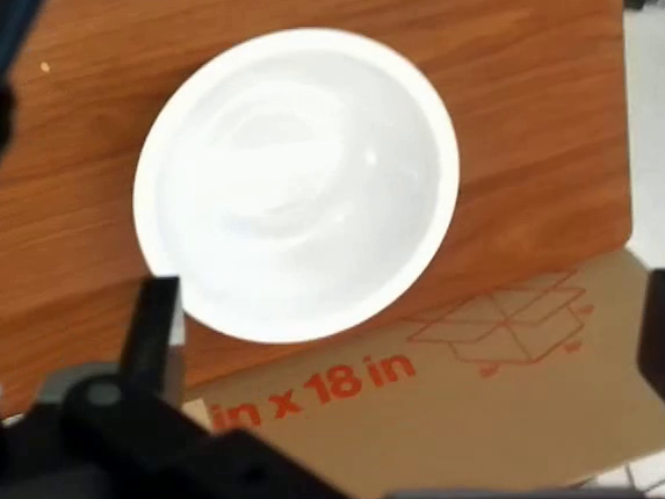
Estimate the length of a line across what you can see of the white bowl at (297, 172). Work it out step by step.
True size ~ 19.8 cm
Opposite edges: (198, 71), (396, 298)
Size in pixels = sqrt((396 - 198)**2 + (298 - 71)**2) = 301 px
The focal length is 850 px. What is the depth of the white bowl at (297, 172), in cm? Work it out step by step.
Depth = focal length * true size / size in pixels = 850 * 19.8 / 301 = 55.9 cm
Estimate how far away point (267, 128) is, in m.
0.567
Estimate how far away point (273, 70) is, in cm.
53.1
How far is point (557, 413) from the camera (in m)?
0.574
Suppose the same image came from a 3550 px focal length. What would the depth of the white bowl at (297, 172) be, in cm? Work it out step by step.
Depth = focal length * true size / size in pixels = 3550 * 19.8 / 301 = 233.5 cm
